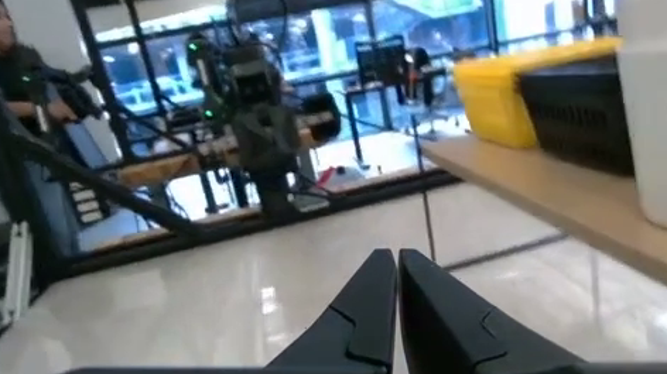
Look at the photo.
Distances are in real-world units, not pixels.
| the point at (24,170)–the point at (459,258) distance | 653 millimeters |
| distance camera to the point at (178,328) | 530 millimeters |
| camera-to-point at (459,44) distance | 3699 millimeters |
| depth to the point at (659,294) | 398 millimeters |
| closer: the point at (24,170) or the point at (459,258) | the point at (459,258) |
| measured depth of the point at (476,157) | 388 millimeters |
